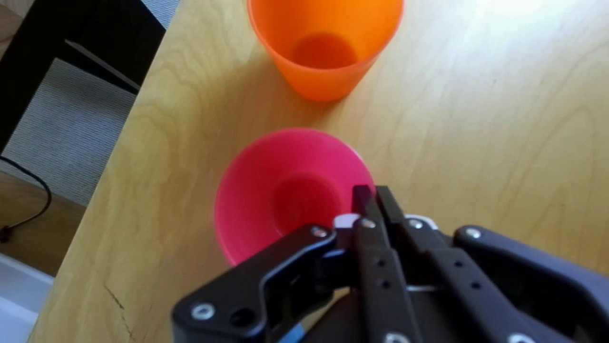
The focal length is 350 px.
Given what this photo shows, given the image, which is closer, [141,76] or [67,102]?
[141,76]

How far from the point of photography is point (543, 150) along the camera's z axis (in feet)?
0.795

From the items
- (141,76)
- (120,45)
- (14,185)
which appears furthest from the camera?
(14,185)

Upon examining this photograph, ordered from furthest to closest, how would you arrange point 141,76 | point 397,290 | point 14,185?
1. point 14,185
2. point 141,76
3. point 397,290

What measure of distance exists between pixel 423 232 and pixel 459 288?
0.119 feet

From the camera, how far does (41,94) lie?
42.71 inches

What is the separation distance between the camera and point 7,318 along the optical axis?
80.8 centimetres

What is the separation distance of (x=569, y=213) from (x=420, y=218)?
174mm

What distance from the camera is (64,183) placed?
41.63 inches

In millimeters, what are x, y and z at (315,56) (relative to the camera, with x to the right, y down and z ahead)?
(6, -84, 252)

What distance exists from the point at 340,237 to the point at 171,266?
0.162 metres

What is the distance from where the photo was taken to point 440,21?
0.253m

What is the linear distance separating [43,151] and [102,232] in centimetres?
105.9

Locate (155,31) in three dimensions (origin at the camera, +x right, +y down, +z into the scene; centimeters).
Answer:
(-22.6, -21.1, 52.2)

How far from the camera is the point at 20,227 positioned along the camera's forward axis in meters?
1.052

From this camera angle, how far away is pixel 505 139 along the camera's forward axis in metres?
0.244

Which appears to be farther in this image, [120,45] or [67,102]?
[67,102]

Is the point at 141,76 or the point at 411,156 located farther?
the point at 141,76

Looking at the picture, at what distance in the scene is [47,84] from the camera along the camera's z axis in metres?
1.087

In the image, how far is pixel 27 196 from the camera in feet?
3.473

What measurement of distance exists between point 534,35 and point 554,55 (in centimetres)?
2.0

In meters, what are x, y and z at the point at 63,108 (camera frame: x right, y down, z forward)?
(-0.748, -0.199, 1.076)

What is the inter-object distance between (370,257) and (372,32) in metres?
0.164
